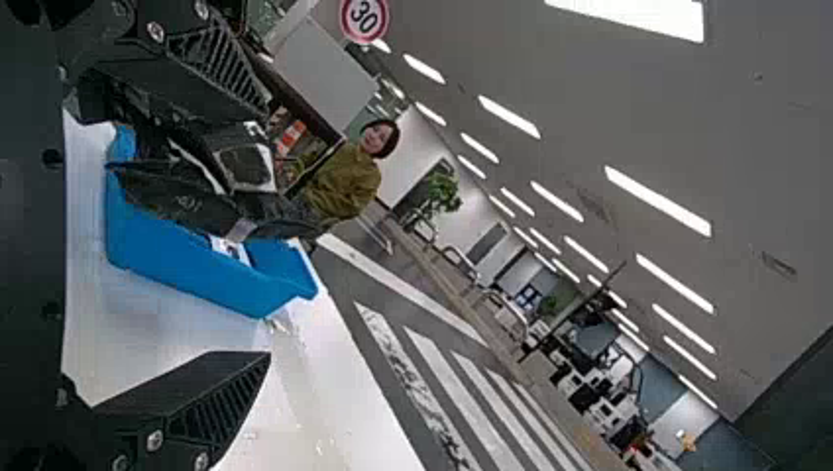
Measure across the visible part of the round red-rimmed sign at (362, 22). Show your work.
True size ≈ 40.7 cm
Edges: (340, 22), (388, 22)
Size in pixels = 388 - 340 = 48 px
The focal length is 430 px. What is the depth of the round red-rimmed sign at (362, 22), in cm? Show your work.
Depth = focal length * true size / size in pixels = 430 * 40.7 / 48 = 364.6 cm
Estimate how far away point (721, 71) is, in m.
2.476
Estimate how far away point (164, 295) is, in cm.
43.2
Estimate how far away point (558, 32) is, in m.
3.448
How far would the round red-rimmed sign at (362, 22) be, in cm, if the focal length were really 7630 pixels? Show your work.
Depth = focal length * true size / size in pixels = 7630 * 40.7 / 48 = 6469.6 cm
